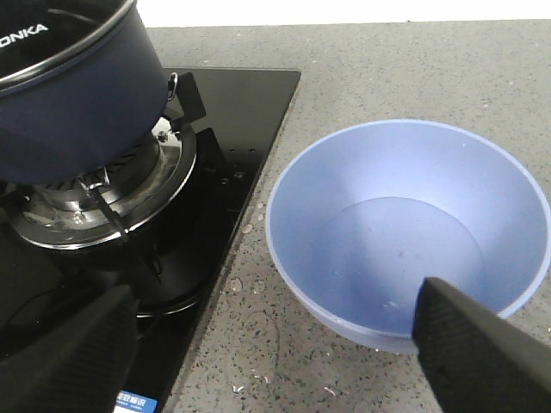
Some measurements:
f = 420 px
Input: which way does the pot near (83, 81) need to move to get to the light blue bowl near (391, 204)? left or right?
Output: right
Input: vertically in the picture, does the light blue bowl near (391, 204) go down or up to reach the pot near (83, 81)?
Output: up
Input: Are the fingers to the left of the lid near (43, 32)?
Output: no
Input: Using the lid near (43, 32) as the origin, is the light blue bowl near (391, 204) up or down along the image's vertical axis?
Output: down
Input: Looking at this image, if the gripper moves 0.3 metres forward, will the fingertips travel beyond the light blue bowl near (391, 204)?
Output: yes
